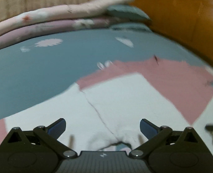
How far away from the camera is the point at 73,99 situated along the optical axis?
210 millimetres

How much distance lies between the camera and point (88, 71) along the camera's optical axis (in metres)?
0.29

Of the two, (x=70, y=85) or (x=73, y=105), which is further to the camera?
(x=70, y=85)

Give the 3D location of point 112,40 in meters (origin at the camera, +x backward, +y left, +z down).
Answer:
(-0.516, -0.027, -0.218)

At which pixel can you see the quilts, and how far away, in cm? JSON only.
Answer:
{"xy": [54, 17], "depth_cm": 62.8}

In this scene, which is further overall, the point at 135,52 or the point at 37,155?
the point at 135,52

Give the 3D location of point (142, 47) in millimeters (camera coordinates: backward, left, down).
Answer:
(-470, -159, -170)

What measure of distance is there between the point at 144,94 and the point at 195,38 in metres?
0.77

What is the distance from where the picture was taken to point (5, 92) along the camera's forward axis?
0.21m

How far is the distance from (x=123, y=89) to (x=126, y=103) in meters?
0.04

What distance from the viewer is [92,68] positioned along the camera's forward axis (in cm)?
30.7

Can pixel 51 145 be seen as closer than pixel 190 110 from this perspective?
Yes

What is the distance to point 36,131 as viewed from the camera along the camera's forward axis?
7.3 cm

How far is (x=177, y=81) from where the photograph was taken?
0.28 metres

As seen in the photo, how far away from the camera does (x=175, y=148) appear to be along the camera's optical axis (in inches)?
2.07

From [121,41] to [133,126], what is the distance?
43.7 cm

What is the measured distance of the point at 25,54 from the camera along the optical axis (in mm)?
389

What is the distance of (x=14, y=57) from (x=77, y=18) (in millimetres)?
534
